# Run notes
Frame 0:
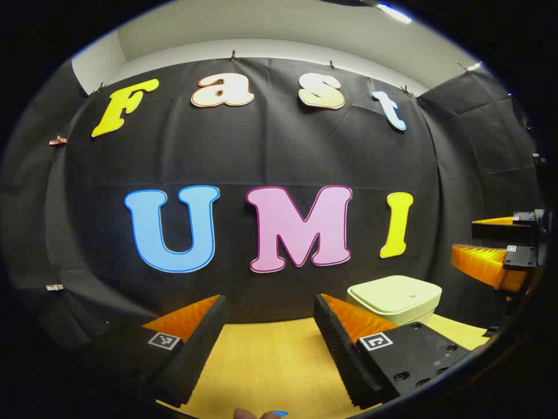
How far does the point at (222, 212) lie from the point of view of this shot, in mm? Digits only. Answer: 556
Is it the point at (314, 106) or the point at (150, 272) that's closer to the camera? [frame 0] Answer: point at (150, 272)
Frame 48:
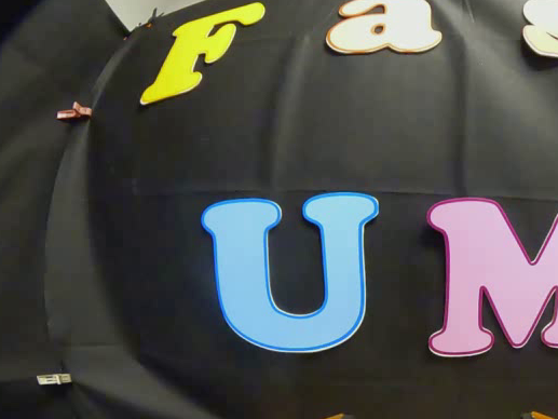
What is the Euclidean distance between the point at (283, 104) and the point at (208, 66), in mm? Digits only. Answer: 285
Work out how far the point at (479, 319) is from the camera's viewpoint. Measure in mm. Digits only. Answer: 478
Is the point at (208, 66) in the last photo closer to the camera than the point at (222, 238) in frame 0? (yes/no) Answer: No.
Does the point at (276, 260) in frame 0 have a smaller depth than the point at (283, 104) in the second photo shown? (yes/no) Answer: Yes.
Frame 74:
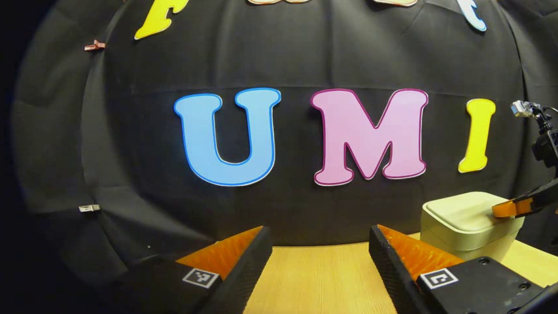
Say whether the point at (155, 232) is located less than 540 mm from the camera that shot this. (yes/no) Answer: No.
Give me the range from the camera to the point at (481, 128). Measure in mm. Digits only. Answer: 483
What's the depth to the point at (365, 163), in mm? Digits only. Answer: 573
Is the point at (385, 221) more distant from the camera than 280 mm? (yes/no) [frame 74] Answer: Yes.
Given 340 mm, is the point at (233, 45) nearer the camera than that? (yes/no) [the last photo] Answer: No.
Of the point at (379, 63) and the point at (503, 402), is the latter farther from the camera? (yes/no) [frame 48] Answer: No.
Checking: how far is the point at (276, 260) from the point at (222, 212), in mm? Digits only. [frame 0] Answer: 243
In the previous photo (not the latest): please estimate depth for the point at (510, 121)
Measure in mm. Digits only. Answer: 510
